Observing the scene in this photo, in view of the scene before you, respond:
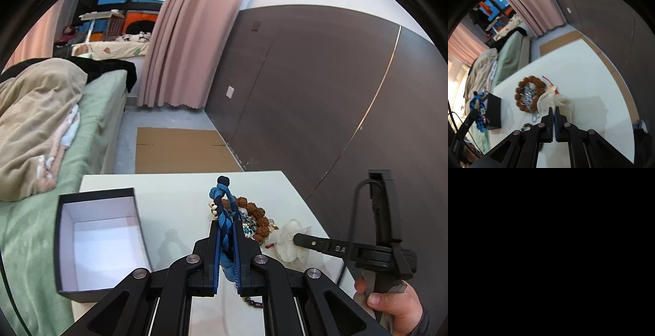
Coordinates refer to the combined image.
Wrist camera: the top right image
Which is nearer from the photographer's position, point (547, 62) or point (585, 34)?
point (547, 62)

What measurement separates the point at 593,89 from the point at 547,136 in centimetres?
11.5

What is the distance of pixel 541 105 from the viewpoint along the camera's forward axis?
12.6cm

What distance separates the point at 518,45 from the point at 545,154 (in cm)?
101.2

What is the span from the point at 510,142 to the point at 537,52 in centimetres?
123.0

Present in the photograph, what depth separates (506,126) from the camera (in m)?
0.193

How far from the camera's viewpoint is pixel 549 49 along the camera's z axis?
1006mm

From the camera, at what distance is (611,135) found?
3.41 inches

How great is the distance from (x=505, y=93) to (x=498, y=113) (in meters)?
0.078

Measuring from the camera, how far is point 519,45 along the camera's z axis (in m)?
0.799

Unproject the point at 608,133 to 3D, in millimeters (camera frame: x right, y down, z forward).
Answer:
(92, 73, 90)

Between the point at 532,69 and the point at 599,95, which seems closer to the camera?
the point at 599,95

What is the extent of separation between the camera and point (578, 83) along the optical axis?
0.153 metres

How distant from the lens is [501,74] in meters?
0.438

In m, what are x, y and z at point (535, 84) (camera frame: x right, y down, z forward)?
(-0.039, -0.010, 0.181)

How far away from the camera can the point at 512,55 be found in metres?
0.615

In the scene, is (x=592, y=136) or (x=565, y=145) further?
(x=565, y=145)
